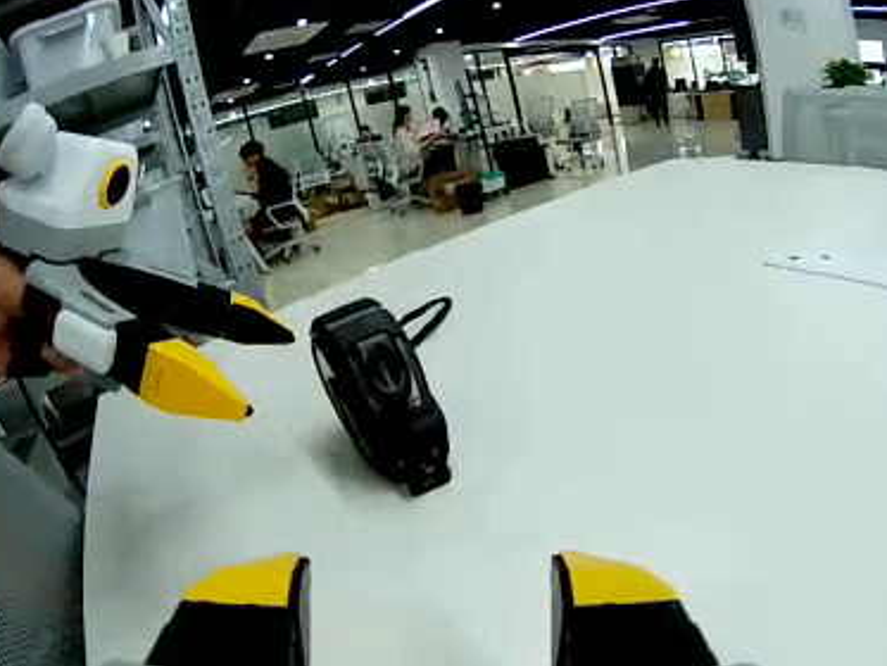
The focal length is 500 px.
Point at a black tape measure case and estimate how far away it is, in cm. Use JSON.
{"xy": [365, 353], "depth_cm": 24.7}
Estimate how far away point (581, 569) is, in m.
0.090
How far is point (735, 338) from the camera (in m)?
0.300
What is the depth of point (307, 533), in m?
0.235
